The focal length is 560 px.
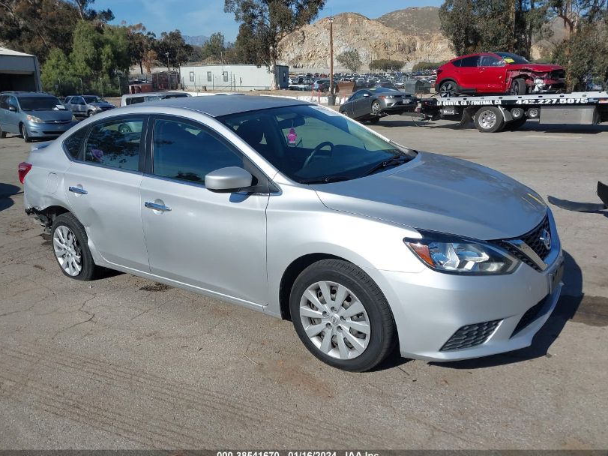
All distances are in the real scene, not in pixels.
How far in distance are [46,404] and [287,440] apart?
5.11 ft

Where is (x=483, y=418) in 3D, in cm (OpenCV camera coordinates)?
(100, 106, 310)

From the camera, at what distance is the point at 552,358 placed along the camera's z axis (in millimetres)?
3688

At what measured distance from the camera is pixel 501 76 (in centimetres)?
1846

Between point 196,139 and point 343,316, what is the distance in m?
1.79

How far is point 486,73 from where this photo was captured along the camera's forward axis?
1891cm

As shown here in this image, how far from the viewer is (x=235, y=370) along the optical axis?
3734 mm

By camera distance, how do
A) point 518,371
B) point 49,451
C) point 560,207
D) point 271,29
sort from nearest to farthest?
point 49,451 → point 518,371 → point 560,207 → point 271,29

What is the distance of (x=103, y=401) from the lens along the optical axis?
342cm

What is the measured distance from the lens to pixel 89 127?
513cm

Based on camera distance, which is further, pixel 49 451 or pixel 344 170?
pixel 344 170

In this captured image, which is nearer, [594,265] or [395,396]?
[395,396]

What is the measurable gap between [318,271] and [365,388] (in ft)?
2.53

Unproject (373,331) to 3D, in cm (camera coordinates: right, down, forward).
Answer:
(42, 62, 334)

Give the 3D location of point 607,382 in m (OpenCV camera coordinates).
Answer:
(1.84, 0.94, 3.38)

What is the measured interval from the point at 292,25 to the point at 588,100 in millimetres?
41914

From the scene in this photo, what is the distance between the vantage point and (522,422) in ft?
10.0

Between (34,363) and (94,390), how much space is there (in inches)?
26.8

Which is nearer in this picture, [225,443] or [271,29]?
[225,443]

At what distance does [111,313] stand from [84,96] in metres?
29.4

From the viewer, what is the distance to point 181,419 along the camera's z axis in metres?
3.22

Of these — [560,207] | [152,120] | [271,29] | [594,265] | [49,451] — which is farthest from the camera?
[271,29]

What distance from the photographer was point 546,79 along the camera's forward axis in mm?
17702
